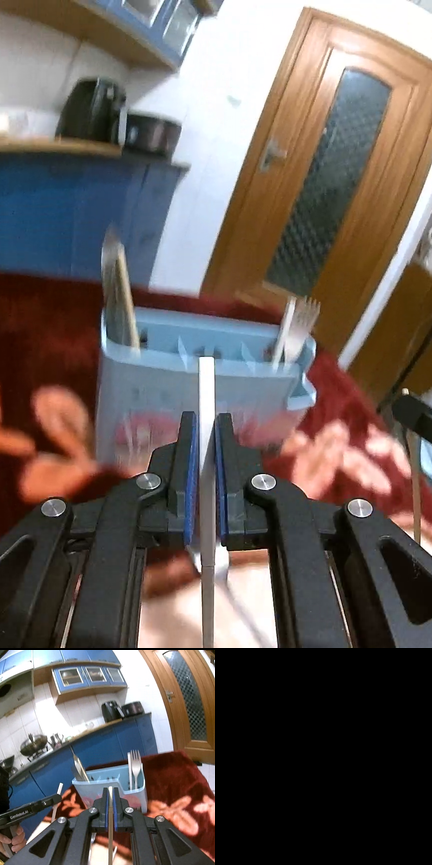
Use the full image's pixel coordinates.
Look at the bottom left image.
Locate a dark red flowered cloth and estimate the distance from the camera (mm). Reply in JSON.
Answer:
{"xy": [175, 782], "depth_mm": 253}

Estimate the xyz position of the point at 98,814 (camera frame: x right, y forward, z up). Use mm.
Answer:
(-7, 73, -46)

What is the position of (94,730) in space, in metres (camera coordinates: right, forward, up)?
(-0.106, 0.839, 0.229)

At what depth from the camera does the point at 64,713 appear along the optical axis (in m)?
1.15

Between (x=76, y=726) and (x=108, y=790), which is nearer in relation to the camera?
(x=108, y=790)

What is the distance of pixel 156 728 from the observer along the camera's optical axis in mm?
1392

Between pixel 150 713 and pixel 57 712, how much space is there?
1300 millimetres

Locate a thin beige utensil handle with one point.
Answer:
(110,802)

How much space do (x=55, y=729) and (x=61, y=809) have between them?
3.472ft

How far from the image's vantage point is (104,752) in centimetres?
94.6

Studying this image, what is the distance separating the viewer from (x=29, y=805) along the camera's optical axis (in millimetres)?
100

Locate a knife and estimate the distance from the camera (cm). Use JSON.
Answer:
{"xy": [78, 768], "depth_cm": 30.5}

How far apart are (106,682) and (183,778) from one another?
140.2 cm

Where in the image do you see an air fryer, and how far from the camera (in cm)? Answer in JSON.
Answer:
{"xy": [111, 711], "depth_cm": 118.3}

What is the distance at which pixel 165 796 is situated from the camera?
238mm

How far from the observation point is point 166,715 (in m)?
1.17

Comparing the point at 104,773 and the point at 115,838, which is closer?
the point at 115,838

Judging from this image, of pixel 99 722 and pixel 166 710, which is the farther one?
pixel 99 722

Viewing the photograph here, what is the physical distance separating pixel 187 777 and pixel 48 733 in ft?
4.30

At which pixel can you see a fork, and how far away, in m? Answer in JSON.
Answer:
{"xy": [136, 766], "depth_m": 0.239}

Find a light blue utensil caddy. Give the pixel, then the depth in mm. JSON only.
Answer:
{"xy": [96, 790], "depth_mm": 234}

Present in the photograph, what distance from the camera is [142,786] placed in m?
0.23

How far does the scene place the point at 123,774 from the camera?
265 millimetres
